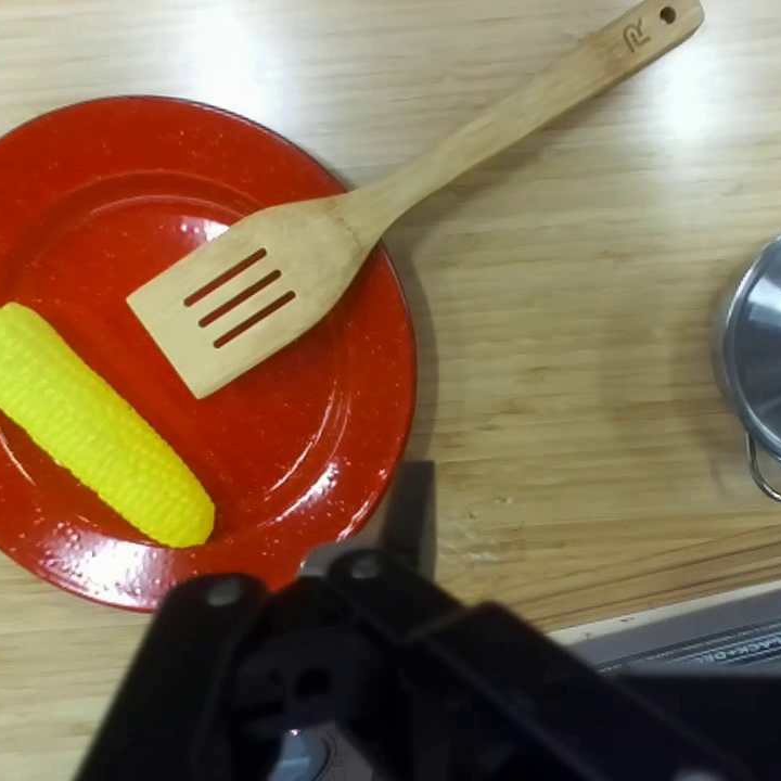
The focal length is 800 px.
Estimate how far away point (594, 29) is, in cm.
37.4
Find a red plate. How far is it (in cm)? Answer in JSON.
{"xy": [101, 191], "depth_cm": 38.5}
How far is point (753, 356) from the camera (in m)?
0.345
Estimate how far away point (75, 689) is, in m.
0.443
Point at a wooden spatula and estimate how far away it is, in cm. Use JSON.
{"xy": [241, 296], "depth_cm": 37.2}
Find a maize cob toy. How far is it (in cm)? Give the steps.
Pixel: (18, 361)
Opposite edges: (57, 462), (122, 398)
Apparent size = √((122 - 57)² + (462 - 398)²) = 91 px
Actual size ≈ 4.1 cm
Distance from the camera = focal length · actual size / apparent size = 800 · 4.1 / 91 = 36.0 cm
